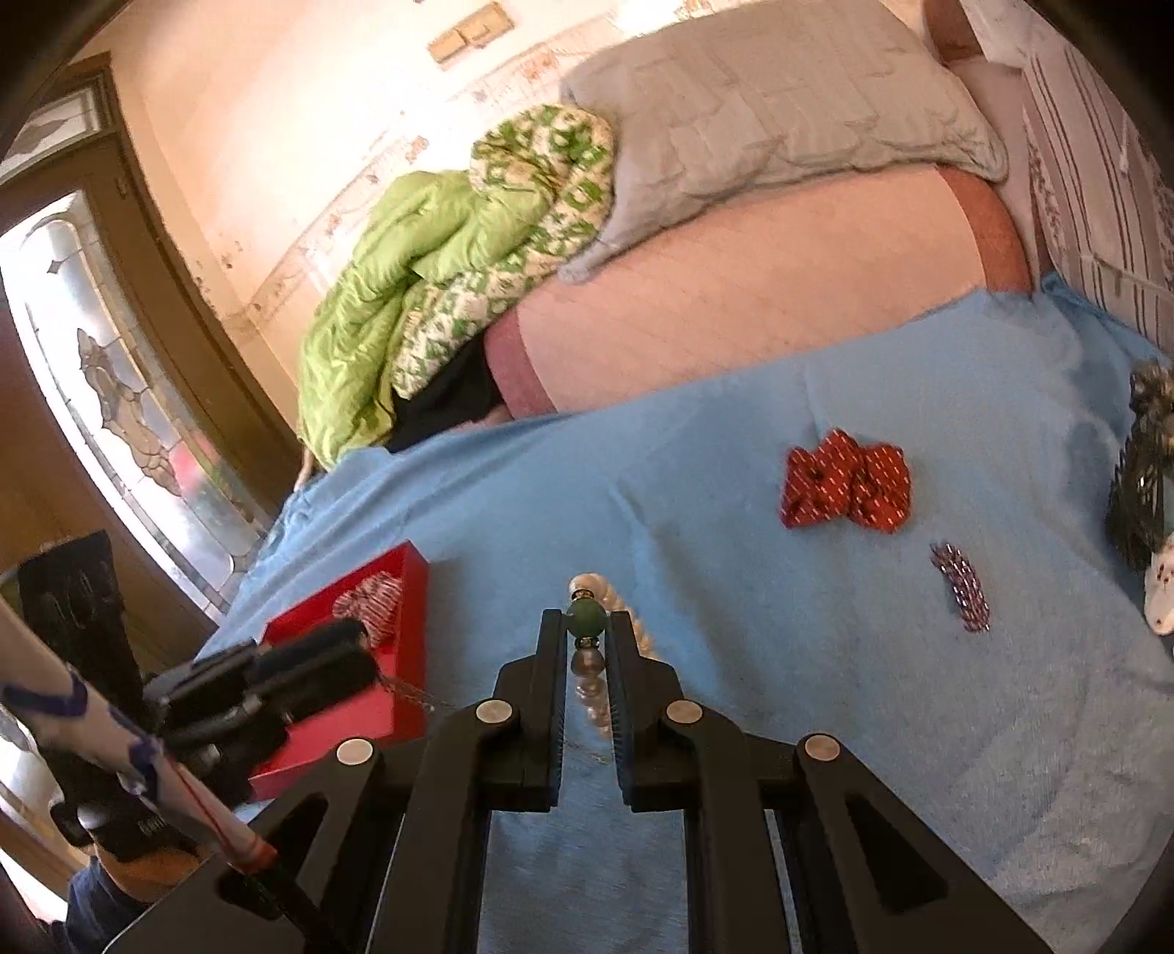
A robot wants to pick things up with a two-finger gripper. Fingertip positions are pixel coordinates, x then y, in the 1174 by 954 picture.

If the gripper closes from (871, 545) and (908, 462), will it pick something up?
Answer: Yes

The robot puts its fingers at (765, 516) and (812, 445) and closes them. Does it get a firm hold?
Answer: No

